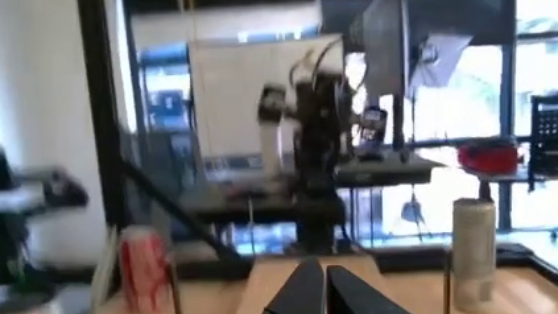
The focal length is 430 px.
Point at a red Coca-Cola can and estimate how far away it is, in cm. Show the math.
Location: (145, 272)
Edge pixels: (145, 227), (145, 310)
Span in the image = 310 - 227 = 83 px
True span ≈ 12.6 cm
Distance = focal length * true span / span in the image = 430 * 12.6 / 83 = 65.3 cm
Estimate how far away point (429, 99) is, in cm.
342.9
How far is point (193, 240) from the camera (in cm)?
81.7
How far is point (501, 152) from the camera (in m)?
2.578
